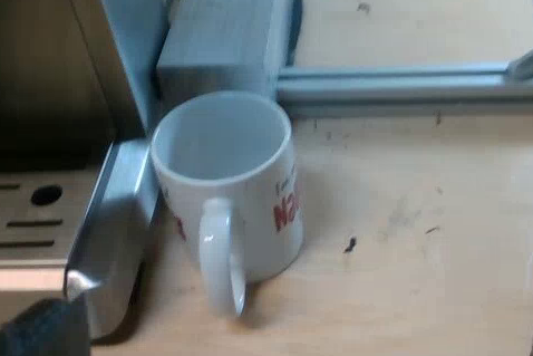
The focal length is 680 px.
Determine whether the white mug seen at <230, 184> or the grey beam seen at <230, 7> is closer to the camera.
Pretty sure it's the white mug.
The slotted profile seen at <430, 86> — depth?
Estimated at 20.5 in.
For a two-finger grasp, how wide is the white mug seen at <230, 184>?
roughly 2.9 in
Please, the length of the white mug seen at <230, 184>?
Probably 4.7 in.
